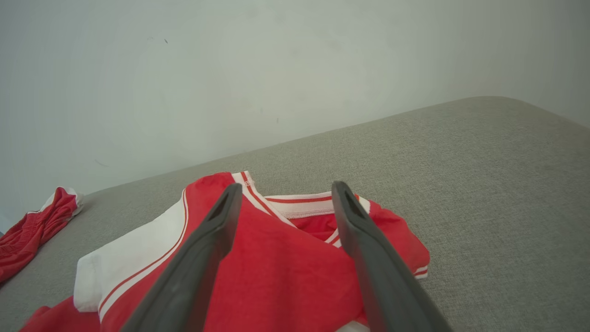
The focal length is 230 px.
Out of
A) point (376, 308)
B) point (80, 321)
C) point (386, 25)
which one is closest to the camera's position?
point (376, 308)

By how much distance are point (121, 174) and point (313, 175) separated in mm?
658

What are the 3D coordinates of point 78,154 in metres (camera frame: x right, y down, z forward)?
(-0.635, -0.032, 0.640)

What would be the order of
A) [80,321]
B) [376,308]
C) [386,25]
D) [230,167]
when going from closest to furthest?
1. [376,308]
2. [80,321]
3. [230,167]
4. [386,25]

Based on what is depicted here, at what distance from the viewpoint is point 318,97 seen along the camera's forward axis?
54.5 centimetres

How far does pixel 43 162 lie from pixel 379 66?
0.997 meters

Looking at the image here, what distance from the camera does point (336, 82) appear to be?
526 mm

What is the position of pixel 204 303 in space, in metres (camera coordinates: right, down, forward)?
(-0.027, 0.041, 0.066)

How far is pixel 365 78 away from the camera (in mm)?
518

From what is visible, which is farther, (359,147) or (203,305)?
(359,147)

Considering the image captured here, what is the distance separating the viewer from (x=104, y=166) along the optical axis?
2.157 feet

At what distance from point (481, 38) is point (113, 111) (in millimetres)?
887

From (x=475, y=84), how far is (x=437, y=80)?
3.62 inches

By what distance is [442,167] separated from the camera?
25.7cm

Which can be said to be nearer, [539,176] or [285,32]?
[539,176]

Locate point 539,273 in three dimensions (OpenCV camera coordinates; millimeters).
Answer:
(174, 77, 151)

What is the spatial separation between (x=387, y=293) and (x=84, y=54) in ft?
2.433

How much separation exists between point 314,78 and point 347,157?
10.85 inches

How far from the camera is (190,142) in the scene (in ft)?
2.009

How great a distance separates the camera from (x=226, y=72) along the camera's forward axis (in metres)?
0.519

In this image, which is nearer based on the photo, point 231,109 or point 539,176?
point 539,176

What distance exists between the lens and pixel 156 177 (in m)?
0.476

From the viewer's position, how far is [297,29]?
47.1 cm
